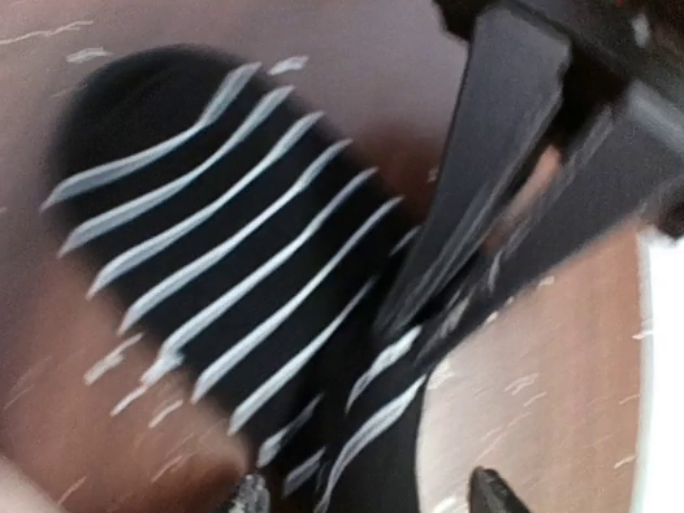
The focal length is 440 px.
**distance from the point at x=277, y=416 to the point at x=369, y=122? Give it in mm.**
~100 millimeters

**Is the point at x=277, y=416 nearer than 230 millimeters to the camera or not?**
yes

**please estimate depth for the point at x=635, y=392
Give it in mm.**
~148 millimeters

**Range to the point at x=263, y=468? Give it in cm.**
~10.1 centimeters

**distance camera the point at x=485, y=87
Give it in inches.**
~3.2 inches

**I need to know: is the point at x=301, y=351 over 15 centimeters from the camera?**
no

